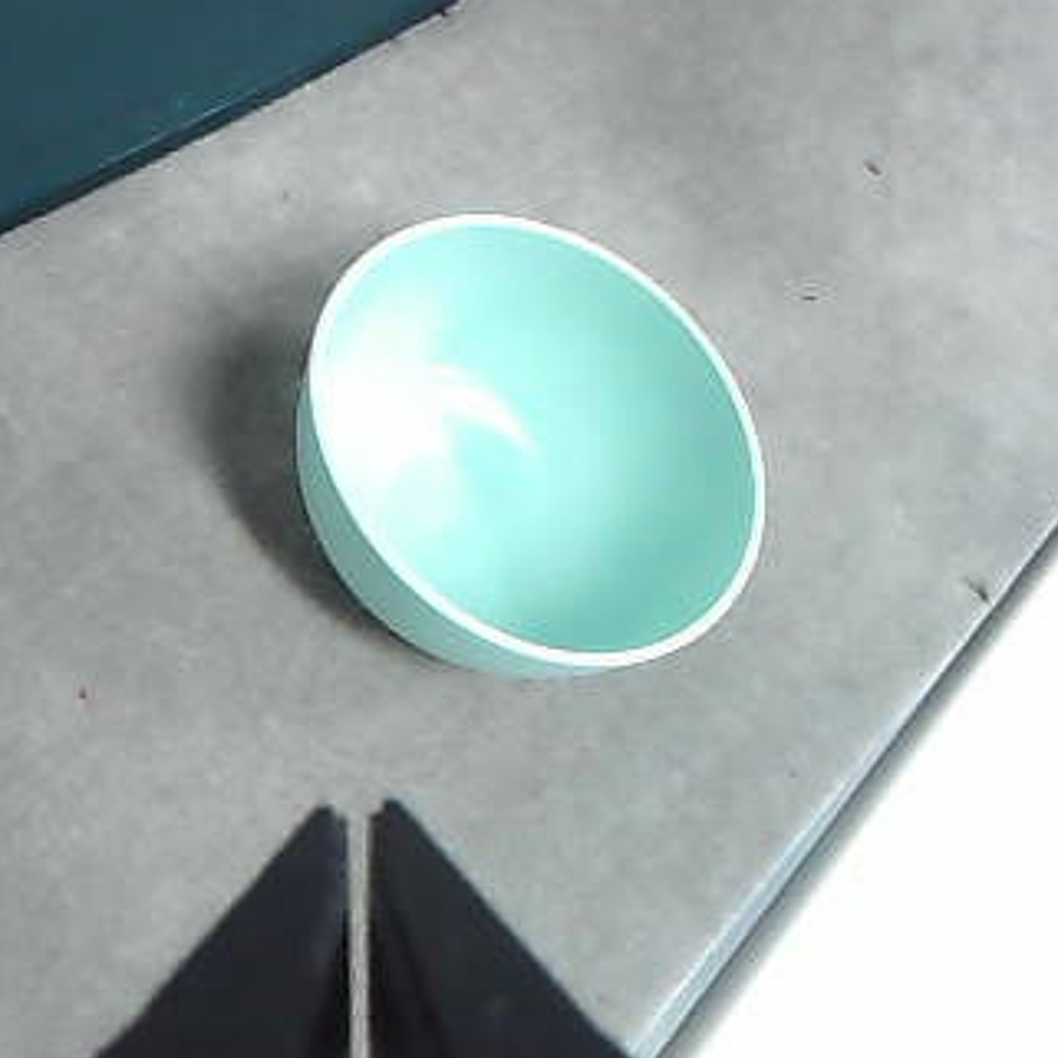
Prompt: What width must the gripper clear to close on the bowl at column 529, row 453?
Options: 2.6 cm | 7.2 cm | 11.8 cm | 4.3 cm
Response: 11.8 cm

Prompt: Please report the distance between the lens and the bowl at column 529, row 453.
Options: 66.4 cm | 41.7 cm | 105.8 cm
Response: 41.7 cm

